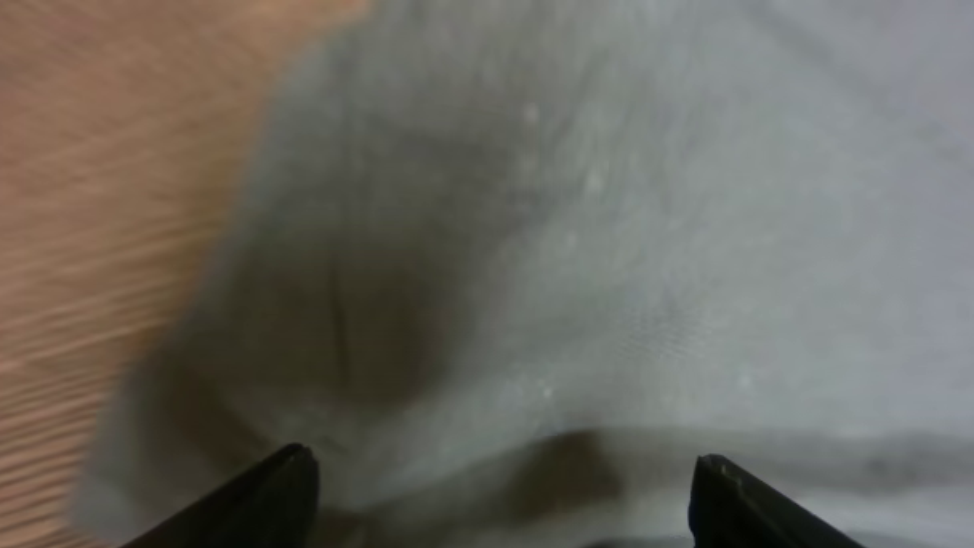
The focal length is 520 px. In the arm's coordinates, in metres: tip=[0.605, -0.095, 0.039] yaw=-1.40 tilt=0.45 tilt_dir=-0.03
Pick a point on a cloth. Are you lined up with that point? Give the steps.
Cloth: at (619, 249)
Where the gripper would land: (488, 415)
Offset right in the image ≈ 0.033 m
Offset up in the image ≈ 0.044 m
Image right, in the arm's axes = (cos(yaw), sin(yaw)) = (cos(-1.40), sin(-1.40)) = (0.170, -0.985)
Image up, in the arm's axes = (-sin(yaw), cos(yaw)) = (0.985, 0.170)
Move = offset right · image right + offset up · image up = 0.033 · (0.170, -0.985) + 0.044 · (0.985, 0.170) = (0.049, -0.025) m
Target = tip + move = (0.605, -0.095) + (0.049, -0.025) = (0.654, -0.120) m
Distance to move = √(0.049² + (-0.025)²) = 0.055 m
Lined up (within 0.02 m)? 0.055 ≥ 0.02, so no
